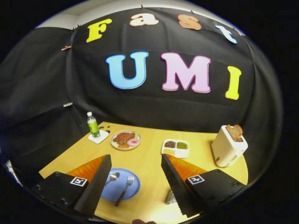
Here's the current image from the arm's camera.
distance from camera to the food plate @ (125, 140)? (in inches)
24.1 in
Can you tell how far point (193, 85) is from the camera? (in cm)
65.7 cm
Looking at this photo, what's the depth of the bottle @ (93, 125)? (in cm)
60.2 cm
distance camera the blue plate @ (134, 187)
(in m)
0.298 m
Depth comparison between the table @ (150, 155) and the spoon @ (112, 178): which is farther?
the table
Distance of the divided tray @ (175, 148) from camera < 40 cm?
nope
